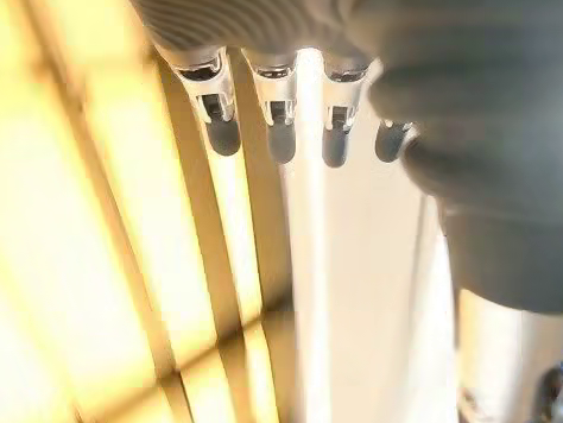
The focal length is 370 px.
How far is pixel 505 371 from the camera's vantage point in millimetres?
74

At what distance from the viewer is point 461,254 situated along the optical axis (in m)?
0.07

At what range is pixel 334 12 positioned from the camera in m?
0.07

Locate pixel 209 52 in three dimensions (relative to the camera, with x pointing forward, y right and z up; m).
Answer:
(0.106, -0.019, 0.043)

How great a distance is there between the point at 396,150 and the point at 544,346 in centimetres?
11.5

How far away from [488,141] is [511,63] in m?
0.01

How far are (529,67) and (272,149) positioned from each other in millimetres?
141

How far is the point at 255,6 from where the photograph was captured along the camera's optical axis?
0.08m

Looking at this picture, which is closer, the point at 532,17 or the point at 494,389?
the point at 532,17

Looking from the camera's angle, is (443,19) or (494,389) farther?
(494,389)

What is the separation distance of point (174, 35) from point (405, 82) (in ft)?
0.20

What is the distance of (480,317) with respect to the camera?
0.241 feet

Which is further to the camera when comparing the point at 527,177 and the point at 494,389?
the point at 494,389

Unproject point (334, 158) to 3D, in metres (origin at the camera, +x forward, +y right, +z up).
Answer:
(0.181, 0.026, 0.025)

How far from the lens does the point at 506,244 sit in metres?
0.06

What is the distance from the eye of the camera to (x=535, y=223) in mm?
59

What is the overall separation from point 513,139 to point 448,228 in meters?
0.02

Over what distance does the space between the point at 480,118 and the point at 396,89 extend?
0.56 inches

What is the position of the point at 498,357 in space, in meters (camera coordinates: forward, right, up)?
(0.073, 0.045, -0.030)

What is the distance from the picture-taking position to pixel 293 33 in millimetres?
88

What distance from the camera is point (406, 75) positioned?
0.06 meters
